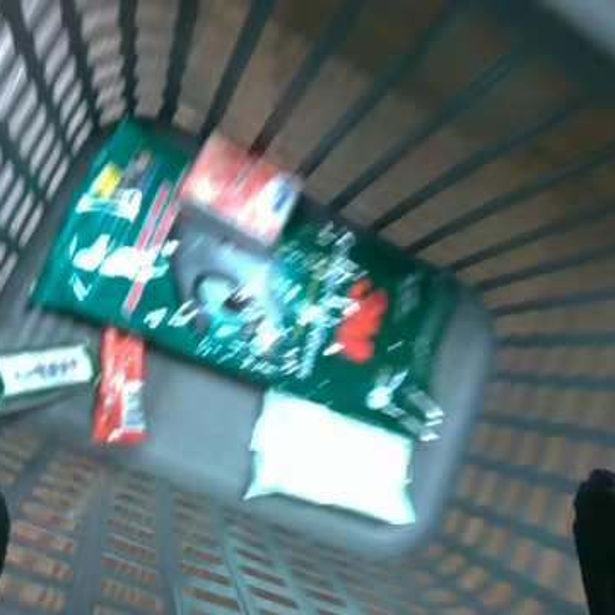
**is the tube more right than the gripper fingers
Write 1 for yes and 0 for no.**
0

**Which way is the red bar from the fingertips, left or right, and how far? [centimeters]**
11.3 cm to the left

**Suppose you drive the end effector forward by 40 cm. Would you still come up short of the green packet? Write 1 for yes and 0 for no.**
0

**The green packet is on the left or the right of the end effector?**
left

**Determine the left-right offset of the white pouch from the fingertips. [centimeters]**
3.0 cm to the right

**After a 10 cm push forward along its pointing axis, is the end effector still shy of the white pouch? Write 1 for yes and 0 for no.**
1

